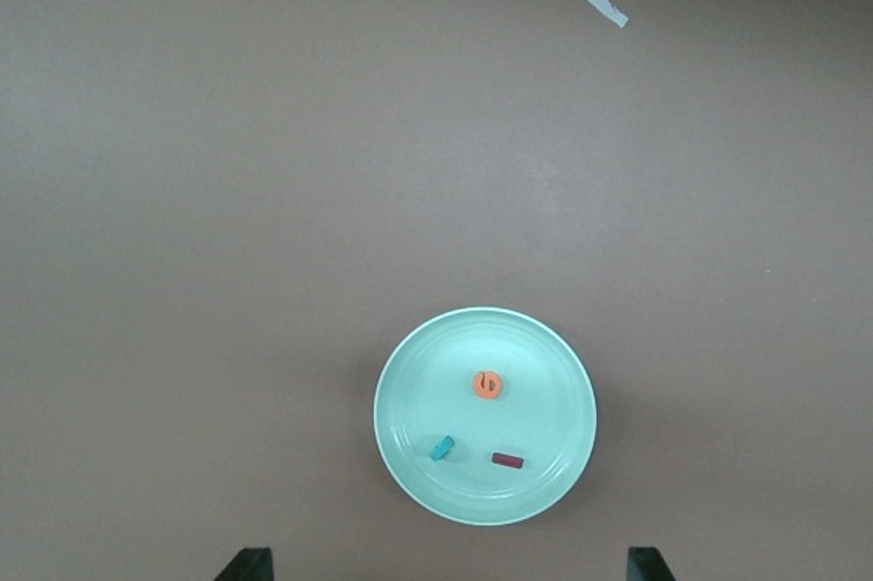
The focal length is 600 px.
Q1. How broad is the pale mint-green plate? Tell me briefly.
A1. In reality, the pale mint-green plate is 19.5 cm wide.

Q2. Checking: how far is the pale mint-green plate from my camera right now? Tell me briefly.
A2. The range from the camera to the pale mint-green plate is 54.3 cm.

